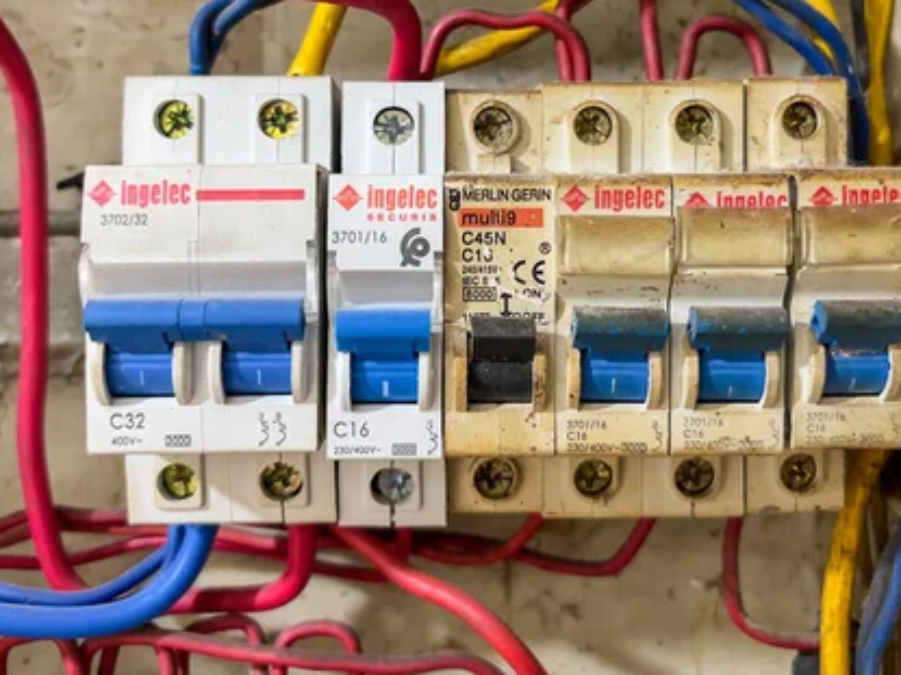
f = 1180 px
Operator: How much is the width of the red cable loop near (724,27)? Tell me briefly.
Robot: 1.5 centimetres wide.
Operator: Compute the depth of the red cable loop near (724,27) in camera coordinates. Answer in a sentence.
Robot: That's 20.9 centimetres.
